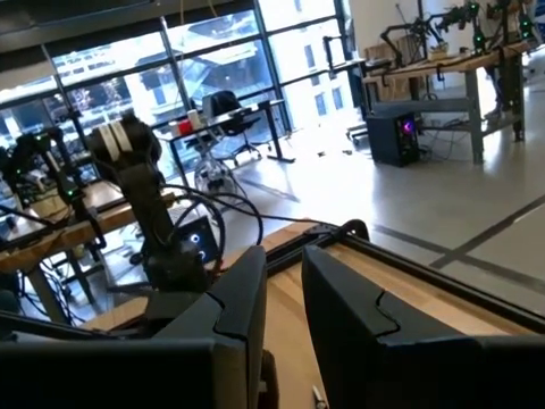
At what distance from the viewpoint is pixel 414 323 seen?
0.063 metres

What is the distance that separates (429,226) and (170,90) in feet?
11.562

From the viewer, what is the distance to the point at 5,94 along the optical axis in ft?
12.336

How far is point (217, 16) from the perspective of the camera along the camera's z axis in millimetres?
4733

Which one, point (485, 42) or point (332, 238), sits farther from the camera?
point (485, 42)

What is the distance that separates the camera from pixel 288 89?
5135mm

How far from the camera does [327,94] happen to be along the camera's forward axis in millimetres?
5274

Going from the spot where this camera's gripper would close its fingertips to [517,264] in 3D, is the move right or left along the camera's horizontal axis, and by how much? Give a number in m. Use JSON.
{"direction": "right", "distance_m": 1.218}

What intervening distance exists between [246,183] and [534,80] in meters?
4.076

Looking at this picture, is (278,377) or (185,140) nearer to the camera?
(278,377)

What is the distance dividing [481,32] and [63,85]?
13.783 ft

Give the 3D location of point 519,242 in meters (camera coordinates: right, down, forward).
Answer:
(1.340, 0.207, 2.065)

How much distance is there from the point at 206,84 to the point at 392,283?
181.66 inches

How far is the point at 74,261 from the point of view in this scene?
261.3 centimetres

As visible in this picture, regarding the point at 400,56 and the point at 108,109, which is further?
the point at 108,109

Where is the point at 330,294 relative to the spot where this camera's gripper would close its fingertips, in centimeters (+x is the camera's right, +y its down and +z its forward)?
(0.7, 0.1, -3.3)

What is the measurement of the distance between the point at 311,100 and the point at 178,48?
1.920 meters

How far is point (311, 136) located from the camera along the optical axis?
5227 millimetres

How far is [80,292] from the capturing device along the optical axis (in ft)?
8.508

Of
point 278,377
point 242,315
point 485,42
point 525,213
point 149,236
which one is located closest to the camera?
point 242,315

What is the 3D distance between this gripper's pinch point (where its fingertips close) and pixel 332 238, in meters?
0.745

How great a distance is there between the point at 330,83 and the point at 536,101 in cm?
244.5

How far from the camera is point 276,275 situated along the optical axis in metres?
0.782

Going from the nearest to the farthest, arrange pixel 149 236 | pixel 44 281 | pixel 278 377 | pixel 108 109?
pixel 149 236 < pixel 278 377 < pixel 44 281 < pixel 108 109

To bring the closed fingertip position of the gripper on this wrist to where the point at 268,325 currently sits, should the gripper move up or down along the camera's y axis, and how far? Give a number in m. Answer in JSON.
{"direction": "down", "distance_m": 0.191}

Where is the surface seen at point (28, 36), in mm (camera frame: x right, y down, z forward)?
(-2621, -1802, 3803)

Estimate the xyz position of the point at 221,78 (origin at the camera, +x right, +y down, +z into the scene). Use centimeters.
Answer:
(-67.8, -167.2, 488.6)
